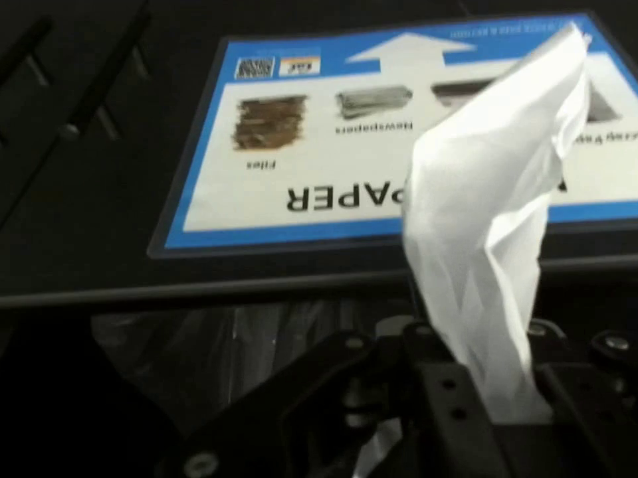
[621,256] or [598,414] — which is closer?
[598,414]

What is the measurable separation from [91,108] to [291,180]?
0.127 metres

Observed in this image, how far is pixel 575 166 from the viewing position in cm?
25.3

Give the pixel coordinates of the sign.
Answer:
(341,157)

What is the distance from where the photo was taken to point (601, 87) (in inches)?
11.75

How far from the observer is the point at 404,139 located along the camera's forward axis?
0.287 metres

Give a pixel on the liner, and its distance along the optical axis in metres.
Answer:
[254,338], 0.530 metres

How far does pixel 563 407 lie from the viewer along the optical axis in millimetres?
89

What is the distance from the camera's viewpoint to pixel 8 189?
0.301 m

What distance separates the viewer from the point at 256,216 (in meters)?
0.260

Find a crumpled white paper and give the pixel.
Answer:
(487,220)

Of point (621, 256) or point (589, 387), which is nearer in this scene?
point (589, 387)

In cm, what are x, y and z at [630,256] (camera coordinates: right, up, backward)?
(14.3, -0.8, -21.2)

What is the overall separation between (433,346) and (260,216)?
15.8cm

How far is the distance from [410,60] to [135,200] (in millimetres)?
209

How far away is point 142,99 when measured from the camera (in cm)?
35.2

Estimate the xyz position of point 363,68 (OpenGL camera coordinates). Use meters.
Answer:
(0.032, 0.121, -0.346)

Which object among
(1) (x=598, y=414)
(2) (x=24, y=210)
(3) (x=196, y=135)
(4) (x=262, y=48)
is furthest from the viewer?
(4) (x=262, y=48)

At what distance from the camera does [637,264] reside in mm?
212

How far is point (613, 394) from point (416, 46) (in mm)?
321
